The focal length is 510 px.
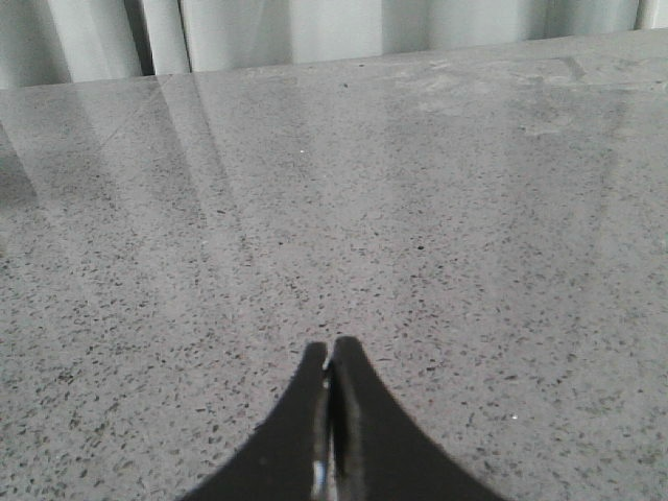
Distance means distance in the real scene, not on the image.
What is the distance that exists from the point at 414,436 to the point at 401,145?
0.323 meters

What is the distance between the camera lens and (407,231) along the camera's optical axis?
27.9 cm

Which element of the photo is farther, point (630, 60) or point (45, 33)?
point (45, 33)

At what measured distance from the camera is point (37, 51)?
644 mm

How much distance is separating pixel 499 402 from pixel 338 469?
0.330 feet

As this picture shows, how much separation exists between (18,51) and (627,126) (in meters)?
0.664

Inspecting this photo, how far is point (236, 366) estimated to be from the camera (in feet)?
0.669

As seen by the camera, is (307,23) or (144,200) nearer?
(144,200)

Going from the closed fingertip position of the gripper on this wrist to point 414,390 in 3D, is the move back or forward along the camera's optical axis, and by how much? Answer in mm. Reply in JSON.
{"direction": "forward", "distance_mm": 70}

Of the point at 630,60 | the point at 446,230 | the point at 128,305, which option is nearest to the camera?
the point at 128,305

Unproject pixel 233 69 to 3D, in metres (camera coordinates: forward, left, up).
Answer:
(0.627, 0.118, 0.205)

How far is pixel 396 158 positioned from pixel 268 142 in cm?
10.9

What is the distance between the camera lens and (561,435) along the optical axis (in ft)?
0.546

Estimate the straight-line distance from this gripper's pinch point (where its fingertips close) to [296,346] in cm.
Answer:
9.7

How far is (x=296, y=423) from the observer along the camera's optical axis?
7.9cm

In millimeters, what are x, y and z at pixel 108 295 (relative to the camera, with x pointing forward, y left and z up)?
(253, 109, -28)

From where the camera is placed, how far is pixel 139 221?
1.032ft

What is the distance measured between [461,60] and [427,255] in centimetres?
38.7

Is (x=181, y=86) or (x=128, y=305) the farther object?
(x=181, y=86)

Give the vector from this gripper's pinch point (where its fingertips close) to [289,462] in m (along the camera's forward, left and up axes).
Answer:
(-0.048, 0.008, 0.002)

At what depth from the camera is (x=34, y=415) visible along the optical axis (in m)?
0.192

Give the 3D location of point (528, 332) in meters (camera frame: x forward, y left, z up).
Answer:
(0.206, -0.079, -0.037)

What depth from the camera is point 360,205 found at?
1.015 feet

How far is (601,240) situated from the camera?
0.256m

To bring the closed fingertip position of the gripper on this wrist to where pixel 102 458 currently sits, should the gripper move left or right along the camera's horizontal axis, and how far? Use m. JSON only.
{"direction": "left", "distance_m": 0.079}

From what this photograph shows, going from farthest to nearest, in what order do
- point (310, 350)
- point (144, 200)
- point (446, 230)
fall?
point (144, 200) > point (446, 230) > point (310, 350)
